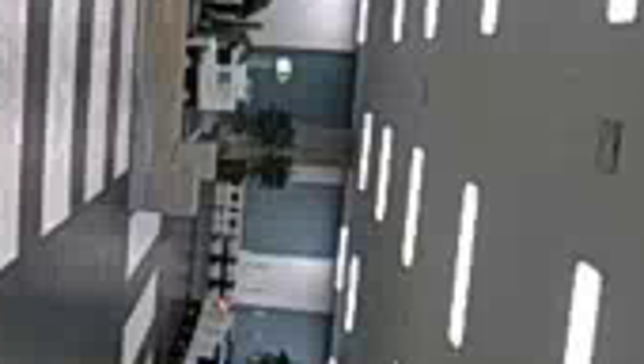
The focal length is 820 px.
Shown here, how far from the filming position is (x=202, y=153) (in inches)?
329.57

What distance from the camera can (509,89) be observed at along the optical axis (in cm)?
586.4

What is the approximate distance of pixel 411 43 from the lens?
9810 millimetres

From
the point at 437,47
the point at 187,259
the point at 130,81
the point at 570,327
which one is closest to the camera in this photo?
the point at 570,327

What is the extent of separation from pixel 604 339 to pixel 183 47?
476.3 cm

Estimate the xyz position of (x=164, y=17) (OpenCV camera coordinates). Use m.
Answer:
(-1.380, -1.449, 7.059)

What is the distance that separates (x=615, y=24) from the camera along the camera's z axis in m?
4.242

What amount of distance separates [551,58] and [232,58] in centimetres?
487.0

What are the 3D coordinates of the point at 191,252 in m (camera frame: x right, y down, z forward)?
(-2.097, 1.115, 13.000)

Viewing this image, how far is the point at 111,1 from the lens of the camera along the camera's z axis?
5.285m

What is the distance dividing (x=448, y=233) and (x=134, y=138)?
272.9 centimetres

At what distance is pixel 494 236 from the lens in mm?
6012

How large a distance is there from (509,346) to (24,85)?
3.433 meters

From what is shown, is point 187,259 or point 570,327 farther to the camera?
point 187,259

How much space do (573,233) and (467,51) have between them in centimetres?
287.0

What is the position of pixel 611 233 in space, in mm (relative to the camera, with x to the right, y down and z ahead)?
(1272, 224, 4111)

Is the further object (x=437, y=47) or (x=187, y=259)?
(x=187, y=259)

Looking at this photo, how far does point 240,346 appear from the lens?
1485.0cm

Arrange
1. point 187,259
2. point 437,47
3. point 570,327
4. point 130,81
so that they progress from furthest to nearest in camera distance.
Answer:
1. point 187,259
2. point 437,47
3. point 130,81
4. point 570,327

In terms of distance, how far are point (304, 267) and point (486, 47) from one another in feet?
28.898

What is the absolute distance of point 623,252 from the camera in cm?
398.1

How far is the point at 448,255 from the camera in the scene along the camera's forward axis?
7.181 m
